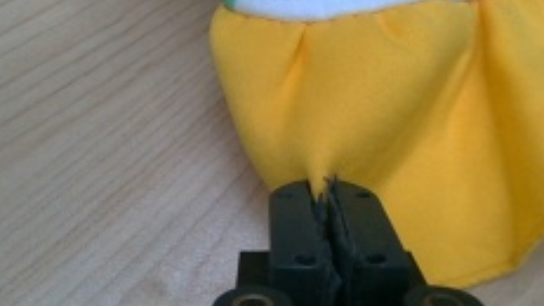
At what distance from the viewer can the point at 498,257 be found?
0.352 ft

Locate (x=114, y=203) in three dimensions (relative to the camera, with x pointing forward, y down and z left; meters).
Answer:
(0.127, 0.013, 0.040)

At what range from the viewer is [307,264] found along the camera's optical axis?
7.6cm

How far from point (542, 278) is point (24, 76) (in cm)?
14.6

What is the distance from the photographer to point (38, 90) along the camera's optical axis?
0.141 metres

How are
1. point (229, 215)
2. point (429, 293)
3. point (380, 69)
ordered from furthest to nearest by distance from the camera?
1. point (229, 215)
2. point (380, 69)
3. point (429, 293)

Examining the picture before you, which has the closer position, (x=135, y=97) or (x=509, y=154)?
(x=509, y=154)

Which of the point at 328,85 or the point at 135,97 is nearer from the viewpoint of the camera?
the point at 328,85

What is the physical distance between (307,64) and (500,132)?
0.159ft

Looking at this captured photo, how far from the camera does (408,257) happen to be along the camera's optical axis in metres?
0.081

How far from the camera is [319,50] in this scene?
11.1 centimetres

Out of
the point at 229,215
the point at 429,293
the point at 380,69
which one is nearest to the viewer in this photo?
the point at 429,293

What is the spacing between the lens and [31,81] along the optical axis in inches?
5.58

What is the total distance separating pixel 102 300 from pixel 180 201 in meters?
0.030

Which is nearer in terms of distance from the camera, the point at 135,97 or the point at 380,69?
the point at 380,69

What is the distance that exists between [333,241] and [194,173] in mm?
54

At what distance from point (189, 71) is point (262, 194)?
1.65 inches

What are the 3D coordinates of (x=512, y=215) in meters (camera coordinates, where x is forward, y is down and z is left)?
(0.112, 0.014, -0.053)

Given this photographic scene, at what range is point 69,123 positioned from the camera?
136 mm

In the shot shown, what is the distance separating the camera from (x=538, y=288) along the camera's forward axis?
12.4cm

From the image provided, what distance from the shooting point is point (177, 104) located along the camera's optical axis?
140mm

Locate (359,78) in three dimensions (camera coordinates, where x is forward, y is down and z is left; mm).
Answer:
(105, -15, -18)
